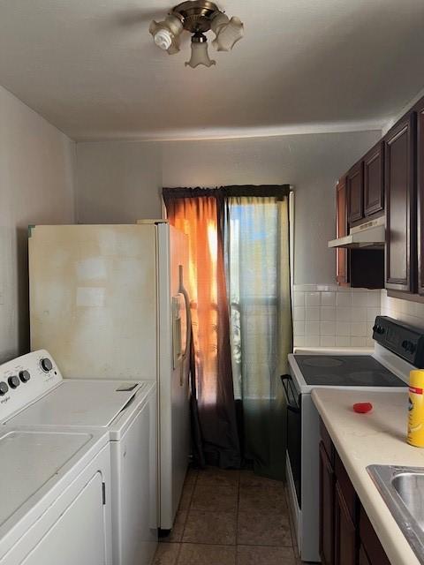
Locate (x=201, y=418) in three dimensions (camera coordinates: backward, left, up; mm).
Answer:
(-3018, 74, -990)

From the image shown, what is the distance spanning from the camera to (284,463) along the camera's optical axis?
291 cm

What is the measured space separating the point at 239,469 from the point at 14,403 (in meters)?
1.83

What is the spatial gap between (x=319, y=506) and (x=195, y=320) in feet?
4.59

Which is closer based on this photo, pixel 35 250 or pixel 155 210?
pixel 35 250

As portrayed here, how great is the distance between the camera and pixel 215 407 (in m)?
3.00

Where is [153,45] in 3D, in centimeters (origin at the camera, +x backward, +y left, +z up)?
(-174, 25, 99)

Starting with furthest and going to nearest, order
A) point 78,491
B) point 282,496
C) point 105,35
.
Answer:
point 282,496
point 105,35
point 78,491

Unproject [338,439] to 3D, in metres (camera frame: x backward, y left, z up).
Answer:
(-1.46, -0.44, -0.55)

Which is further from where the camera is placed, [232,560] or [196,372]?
[196,372]

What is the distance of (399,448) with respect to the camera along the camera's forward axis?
4.49ft

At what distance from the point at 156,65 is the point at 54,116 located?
38.1 inches

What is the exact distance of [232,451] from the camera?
9.85 ft

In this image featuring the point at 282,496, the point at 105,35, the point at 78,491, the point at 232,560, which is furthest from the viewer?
the point at 282,496

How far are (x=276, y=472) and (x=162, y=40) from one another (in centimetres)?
268

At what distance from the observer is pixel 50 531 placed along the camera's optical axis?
1.09 metres

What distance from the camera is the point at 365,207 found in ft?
7.32

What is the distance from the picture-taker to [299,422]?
6.81 ft

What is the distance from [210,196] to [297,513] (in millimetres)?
2026

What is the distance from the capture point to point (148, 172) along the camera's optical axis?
3051 mm

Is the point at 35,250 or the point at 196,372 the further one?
the point at 196,372

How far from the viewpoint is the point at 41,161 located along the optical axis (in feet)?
8.44

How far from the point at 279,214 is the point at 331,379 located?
1229 mm
